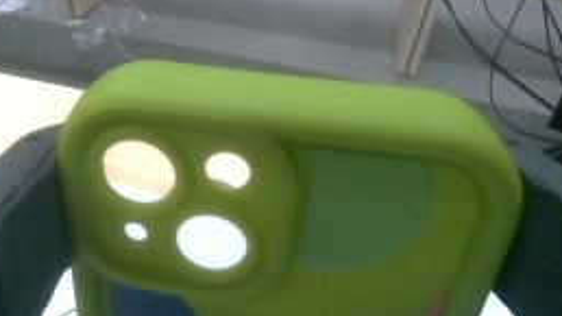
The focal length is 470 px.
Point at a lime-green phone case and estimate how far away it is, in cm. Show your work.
Pixel: (299, 256)
Edges: (68, 219), (517, 219)
Size in the image = 517 - 68 = 449 px
Physical size ≈ 7.7 cm
Distance = focal length · physical size / size in the image = 470 · 7.7 / 449 = 8.1 cm
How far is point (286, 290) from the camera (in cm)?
8.7
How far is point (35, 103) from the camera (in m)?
0.357
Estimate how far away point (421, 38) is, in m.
1.465
